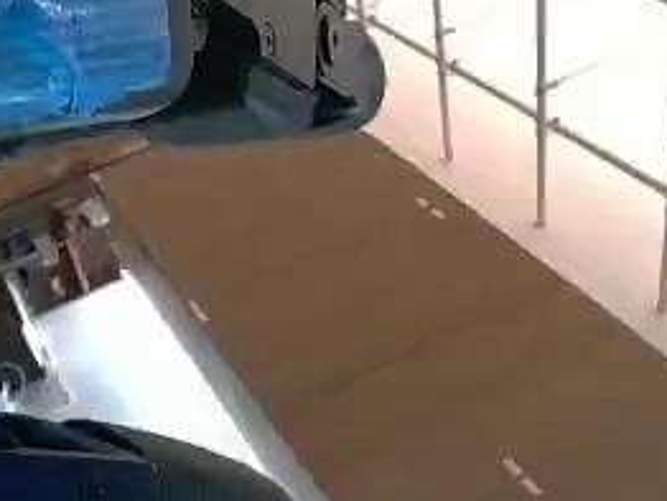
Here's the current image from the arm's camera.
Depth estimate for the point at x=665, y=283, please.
3.08 m
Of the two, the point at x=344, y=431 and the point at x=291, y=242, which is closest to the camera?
the point at x=344, y=431
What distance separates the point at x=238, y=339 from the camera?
2.72 m
